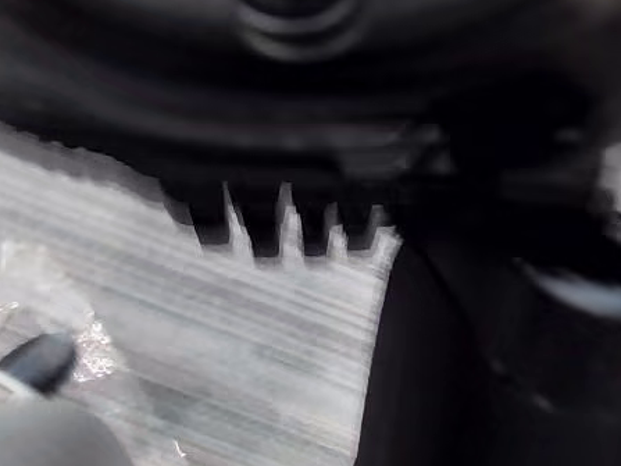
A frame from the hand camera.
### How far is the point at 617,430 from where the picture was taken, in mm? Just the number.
39

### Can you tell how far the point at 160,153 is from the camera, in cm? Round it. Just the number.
5

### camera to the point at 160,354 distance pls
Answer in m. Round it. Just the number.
0.57

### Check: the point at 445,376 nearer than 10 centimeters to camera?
Yes.

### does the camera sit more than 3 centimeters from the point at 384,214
Yes.

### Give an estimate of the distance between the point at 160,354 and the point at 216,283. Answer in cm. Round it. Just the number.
13

